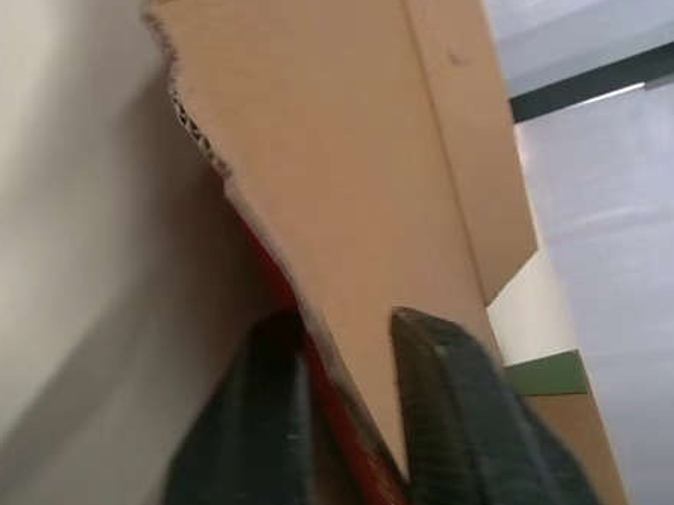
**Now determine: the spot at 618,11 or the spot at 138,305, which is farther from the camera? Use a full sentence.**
Between the spot at 618,11 and the spot at 138,305, the one lying at greater depth is the spot at 618,11.

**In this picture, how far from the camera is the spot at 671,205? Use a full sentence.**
From the lens, the spot at 671,205 is about 852 mm away.

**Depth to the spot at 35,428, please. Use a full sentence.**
From the lens, the spot at 35,428 is about 78 mm away.

